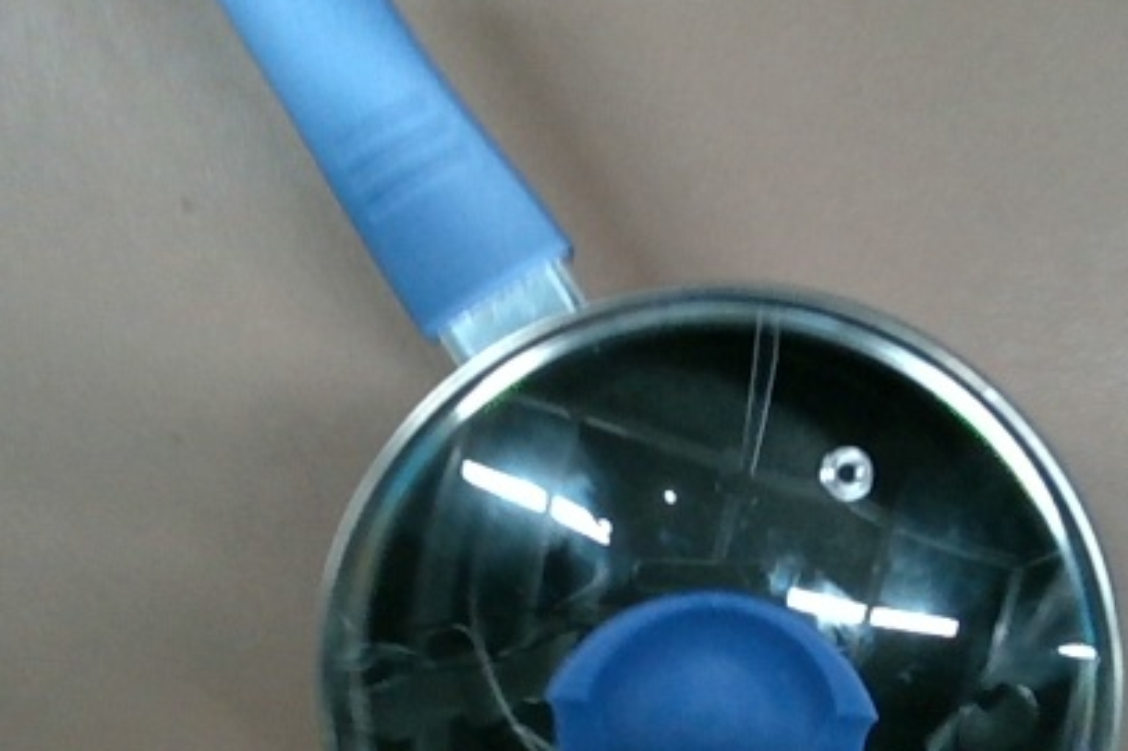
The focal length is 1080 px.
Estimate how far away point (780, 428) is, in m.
0.221
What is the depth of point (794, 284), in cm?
30.4
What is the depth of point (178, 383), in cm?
31.3
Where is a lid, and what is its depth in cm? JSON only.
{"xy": [699, 533], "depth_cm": 22.4}
